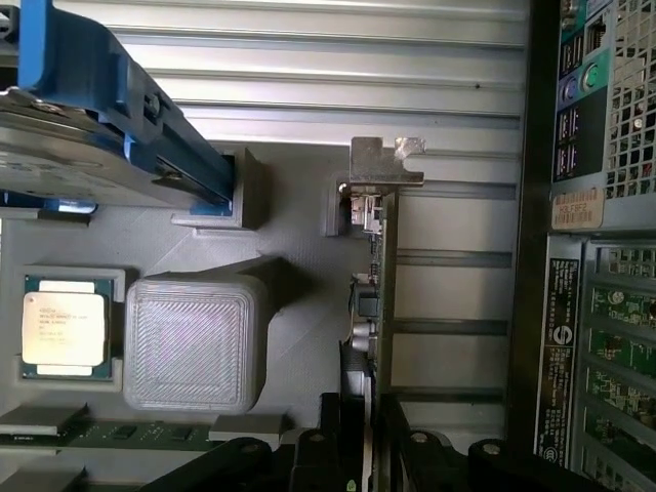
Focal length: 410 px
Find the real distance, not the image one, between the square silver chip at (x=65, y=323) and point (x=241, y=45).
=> approx. 178 mm
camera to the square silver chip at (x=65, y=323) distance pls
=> approx. 206 mm
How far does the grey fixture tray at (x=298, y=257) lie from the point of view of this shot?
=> approx. 224 mm
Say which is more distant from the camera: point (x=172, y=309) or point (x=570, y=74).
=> point (x=570, y=74)
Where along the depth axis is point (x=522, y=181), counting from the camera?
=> approx. 213 mm
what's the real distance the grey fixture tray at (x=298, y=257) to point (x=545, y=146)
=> approx. 144 mm
